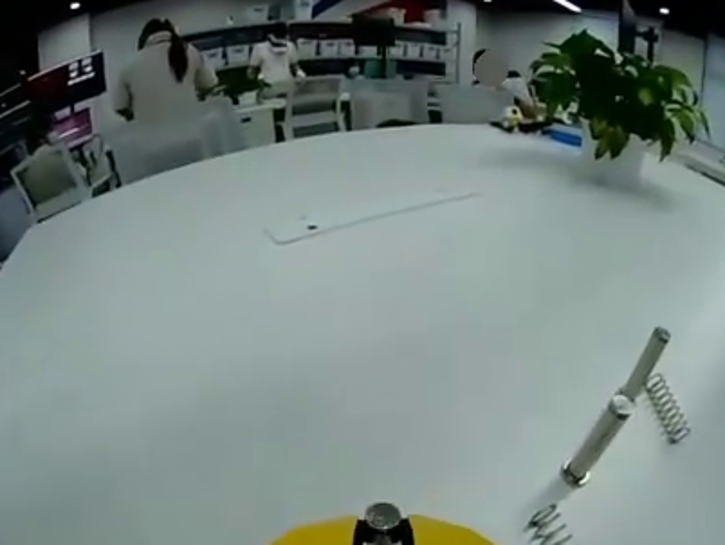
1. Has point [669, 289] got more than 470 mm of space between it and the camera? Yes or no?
no
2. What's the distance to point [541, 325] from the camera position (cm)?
roughly 27.0 cm
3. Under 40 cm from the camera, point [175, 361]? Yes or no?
yes
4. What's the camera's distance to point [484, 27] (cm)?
roughly 552.6 cm
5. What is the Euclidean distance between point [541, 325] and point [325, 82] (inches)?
roughly 119.9 in
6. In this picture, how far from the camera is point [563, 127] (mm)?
roughly 1129 mm
